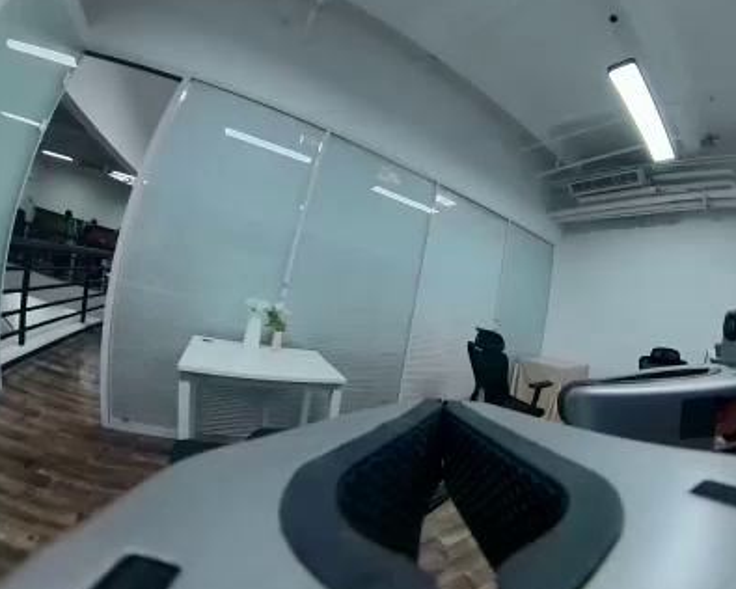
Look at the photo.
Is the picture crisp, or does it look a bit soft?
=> It looks a bit soft, with fine details slightly blurred.
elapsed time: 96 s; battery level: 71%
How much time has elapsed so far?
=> 96 seconds have elapsed.
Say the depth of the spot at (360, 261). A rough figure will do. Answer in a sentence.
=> The spot at (360, 261) sits 209 centimetres from the camera.
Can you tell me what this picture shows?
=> It shows an office-like room with frosted glass partitions, a white table holding flowers in vases, a black office chair, and large silver-grey equipment in the foreground.
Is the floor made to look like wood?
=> Yes, it has a wood look.
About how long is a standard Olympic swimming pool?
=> An Olympic swimming pool is 50 metres long.
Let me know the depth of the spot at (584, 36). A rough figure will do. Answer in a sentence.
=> Seen from the camera, the spot at (584, 36) lies at a depth of 111 centimetres.
